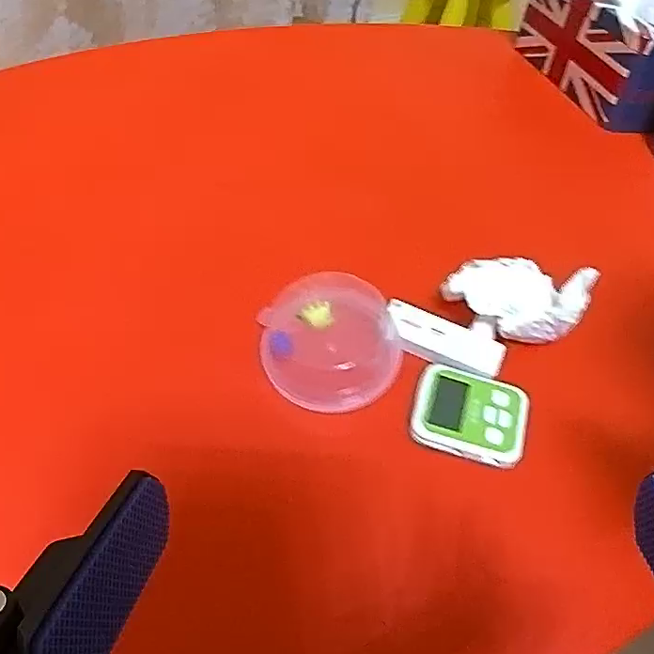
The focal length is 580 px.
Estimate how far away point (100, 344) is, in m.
0.234
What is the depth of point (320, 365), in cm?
23.1
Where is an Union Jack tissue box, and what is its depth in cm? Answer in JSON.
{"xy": [617, 72], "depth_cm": 42.6}
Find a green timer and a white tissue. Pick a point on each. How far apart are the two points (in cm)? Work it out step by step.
Green timer: at (466, 415), depth ≈ 24.0 cm
White tissue: at (513, 292), depth ≈ 26.3 cm
Gap across the image ≈ 5.8 cm
Depth gap = 26.3 - 24.0 = 2.3 cm
Total distance = √(gap across the image² + depth gap²) = √(5.8² + 2.3²) = 6.2 cm
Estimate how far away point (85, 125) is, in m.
0.337
